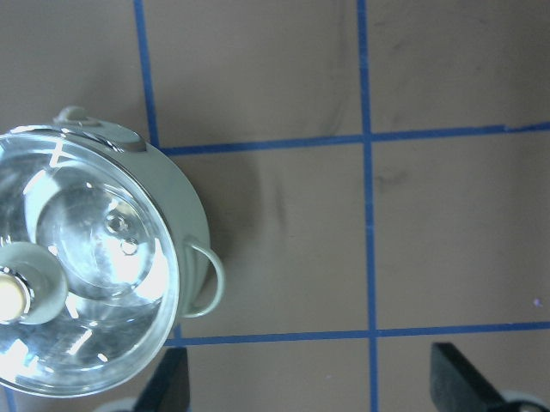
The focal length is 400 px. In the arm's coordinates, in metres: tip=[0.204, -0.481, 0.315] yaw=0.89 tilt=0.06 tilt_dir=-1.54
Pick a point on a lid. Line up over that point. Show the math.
Lid: pixel (90, 278)
Where the gripper would land: (300, 219)
Error right in the picture ≈ -0.219 m
Error up in the picture ≈ -0.047 m
Picture right, in the arm's axes = (cos(yaw), sin(yaw)) = (cos(0.89), sin(0.89)) = (0.629, 0.777)
Picture up, in the arm's axes = (-sin(yaw), cos(yaw)) = (-0.777, 0.629)
Move = error right * picture right + error up * picture up = -0.219 * (0.629, 0.777) + (-0.047) * (-0.777, 0.629) = (-0.101, -0.200) m
Target = tip + move = (0.204, -0.481) + (-0.101, -0.200) = (0.103, -0.681) m
Distance to move = sqrt((-0.101)^2 + (-0.200)^2) = 0.224 m
Lined up before the move (within 0.02 m)? 0.224 >= 0.02, so no
